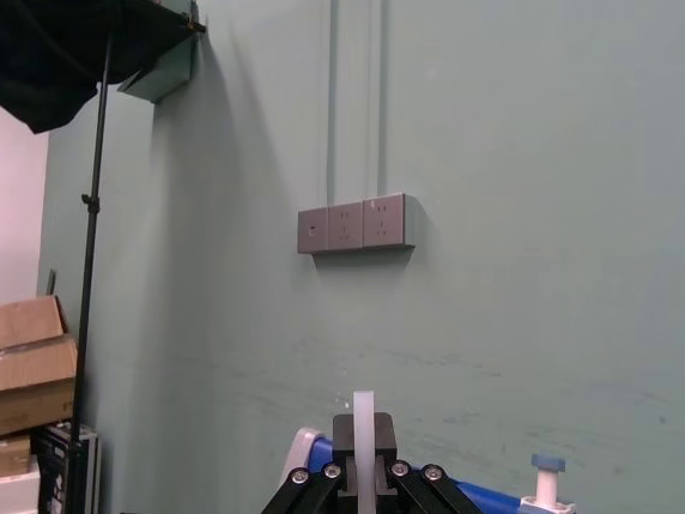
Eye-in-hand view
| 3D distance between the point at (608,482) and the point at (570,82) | 0.53 m |
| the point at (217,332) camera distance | 1.19 m |
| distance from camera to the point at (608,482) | 0.59 m |
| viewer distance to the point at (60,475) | 1.51 m |
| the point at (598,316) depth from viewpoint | 0.61 m |
